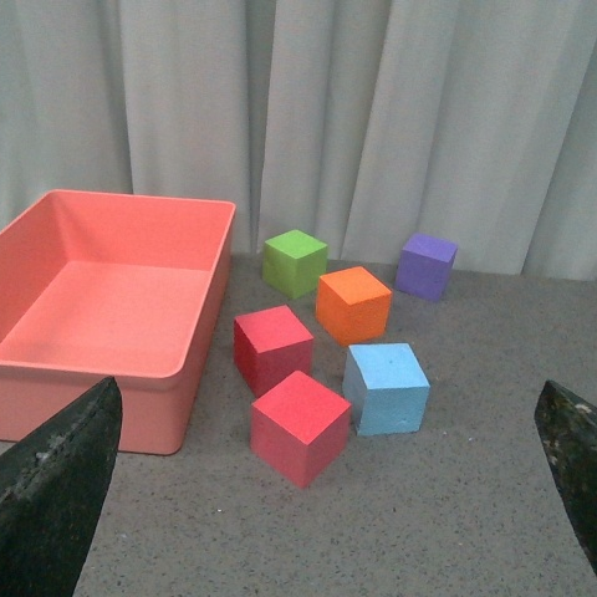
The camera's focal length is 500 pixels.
Estimate depth: the red cube at [300, 417]. Approx. 15.6 in
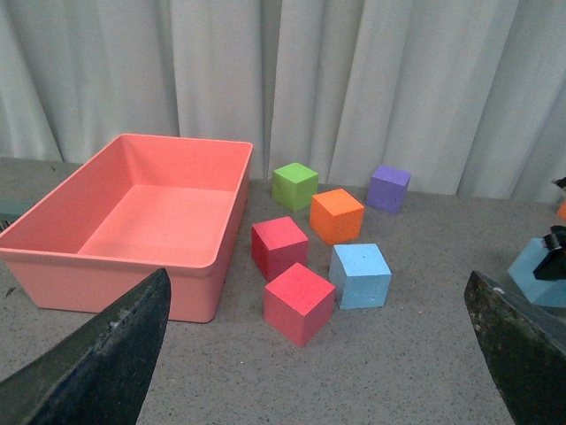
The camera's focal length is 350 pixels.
Estimate depth: the red cube at [299, 297]. Approx. 15.5 in
